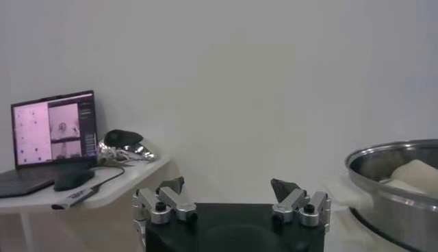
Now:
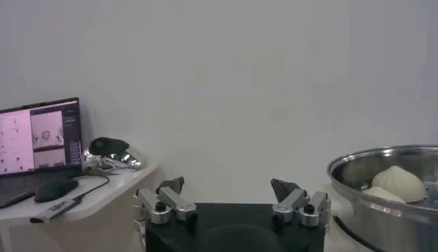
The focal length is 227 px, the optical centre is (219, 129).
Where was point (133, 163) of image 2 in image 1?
[146, 155]
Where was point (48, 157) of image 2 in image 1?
[64, 148]
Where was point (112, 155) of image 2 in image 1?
[126, 147]
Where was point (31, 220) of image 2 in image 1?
[52, 206]
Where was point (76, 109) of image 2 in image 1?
[92, 101]
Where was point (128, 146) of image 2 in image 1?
[141, 138]
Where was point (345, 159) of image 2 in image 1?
[363, 152]
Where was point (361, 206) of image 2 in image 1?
[382, 198]
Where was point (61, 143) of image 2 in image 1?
[78, 135]
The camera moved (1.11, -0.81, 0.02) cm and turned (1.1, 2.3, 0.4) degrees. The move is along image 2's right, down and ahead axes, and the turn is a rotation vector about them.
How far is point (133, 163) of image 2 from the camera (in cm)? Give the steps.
In image 1: (146, 155)
Lens distortion: small
Without the rotation = (146, 155) rotated by (-1.1, -2.3, -0.4) degrees = (136, 160)
Shift in x = 136 - 133 = 3 px, too small to triangulate
Depth by eye ≈ 69.4 cm
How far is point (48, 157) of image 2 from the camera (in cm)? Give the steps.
In image 1: (64, 148)
Lens distortion: small
Without the rotation = (64, 148) rotated by (-1.1, -2.3, -0.4) degrees = (50, 154)
Shift in y = 154 - 157 = -3 px, too small to triangulate
Depth by eye ≈ 78.5 cm
